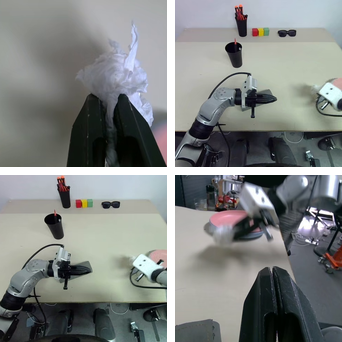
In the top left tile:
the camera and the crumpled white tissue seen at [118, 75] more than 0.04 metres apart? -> yes
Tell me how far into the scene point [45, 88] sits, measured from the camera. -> 11.4 centimetres
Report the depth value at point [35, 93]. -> 11.0 centimetres
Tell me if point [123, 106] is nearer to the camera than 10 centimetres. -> yes
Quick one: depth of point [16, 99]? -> 10.4 centimetres
